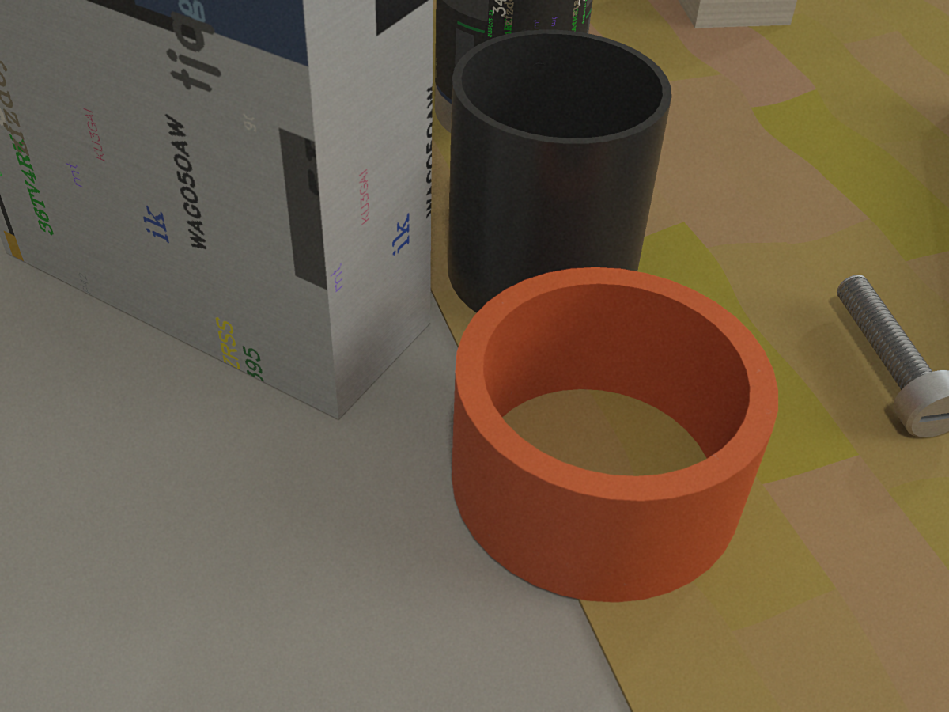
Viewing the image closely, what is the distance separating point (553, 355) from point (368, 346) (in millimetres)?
61

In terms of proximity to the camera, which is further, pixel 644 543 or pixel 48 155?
pixel 48 155

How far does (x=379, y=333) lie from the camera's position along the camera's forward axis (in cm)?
34.2

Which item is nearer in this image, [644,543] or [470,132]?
[644,543]

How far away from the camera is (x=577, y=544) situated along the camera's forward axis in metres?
0.28

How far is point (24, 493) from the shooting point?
315 millimetres

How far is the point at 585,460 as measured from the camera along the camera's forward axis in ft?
1.08

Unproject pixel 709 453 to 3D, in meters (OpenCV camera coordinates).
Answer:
(0.076, 0.031, 0.330)

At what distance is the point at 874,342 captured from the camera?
360 millimetres

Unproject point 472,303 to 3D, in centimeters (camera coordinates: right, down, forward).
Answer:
(-0.1, -1.9, 37.7)

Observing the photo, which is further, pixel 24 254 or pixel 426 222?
pixel 24 254

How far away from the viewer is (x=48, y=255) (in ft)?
1.24

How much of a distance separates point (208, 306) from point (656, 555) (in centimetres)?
16.7

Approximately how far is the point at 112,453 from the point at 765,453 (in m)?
0.21

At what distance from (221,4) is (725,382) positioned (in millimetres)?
178

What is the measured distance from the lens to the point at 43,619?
285 mm

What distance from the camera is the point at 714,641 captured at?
0.938 ft
